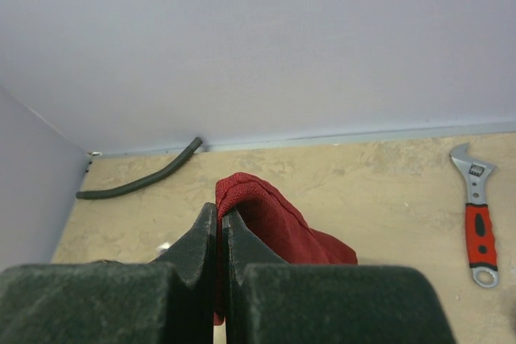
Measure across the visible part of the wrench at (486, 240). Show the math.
Actual size ≈ 21.5 cm
Edge pixels: (472, 158), (494, 286)
Size in pixels = √((494 - 472)² + (286 - 158)²) = 130 px
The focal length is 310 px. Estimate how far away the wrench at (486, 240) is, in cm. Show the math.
Distance = focal length · actual size / size in pixels = 310 · 21.5 / 130 = 51.3 cm
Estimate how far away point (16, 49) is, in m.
0.632
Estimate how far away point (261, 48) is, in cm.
53.3
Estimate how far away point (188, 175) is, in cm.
77.6
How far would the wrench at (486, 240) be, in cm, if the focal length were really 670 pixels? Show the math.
Distance = focal length · actual size / size in pixels = 670 · 21.5 / 130 = 110.8 cm
